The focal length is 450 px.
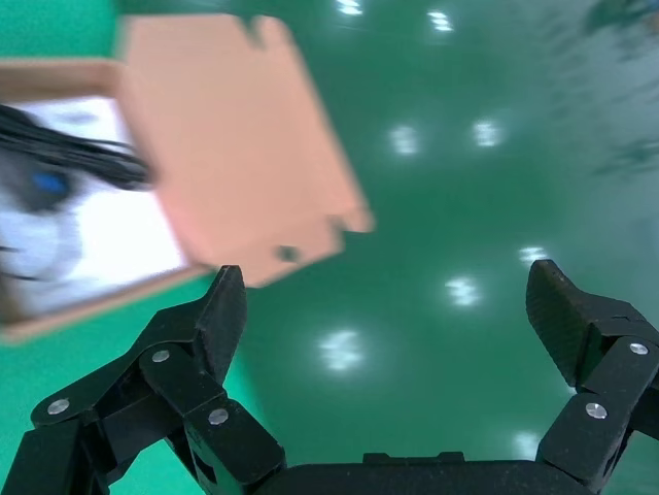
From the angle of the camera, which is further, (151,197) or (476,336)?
(476,336)

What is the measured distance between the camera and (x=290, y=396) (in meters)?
0.54

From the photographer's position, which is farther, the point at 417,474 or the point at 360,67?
the point at 360,67

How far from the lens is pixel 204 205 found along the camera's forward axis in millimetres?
498

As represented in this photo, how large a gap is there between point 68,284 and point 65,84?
21.1 cm

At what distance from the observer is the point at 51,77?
47.2 centimetres

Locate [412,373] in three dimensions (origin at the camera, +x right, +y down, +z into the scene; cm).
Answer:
(12.1, 18.3, 64.4)

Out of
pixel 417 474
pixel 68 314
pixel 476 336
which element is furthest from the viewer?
pixel 476 336

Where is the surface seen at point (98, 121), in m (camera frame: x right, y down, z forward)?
(-0.251, -0.137, 0.504)

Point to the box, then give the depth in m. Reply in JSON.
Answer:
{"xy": [227, 123], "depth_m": 0.540}

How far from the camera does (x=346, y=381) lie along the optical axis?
585mm

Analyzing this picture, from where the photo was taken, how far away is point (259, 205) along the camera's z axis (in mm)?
533

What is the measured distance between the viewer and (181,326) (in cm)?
11.4

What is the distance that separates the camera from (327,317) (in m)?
0.60

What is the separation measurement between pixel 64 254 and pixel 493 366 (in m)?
0.64

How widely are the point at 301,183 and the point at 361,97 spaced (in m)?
0.26

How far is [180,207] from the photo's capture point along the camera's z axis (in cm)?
49.8

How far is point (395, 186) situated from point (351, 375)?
12.37 inches
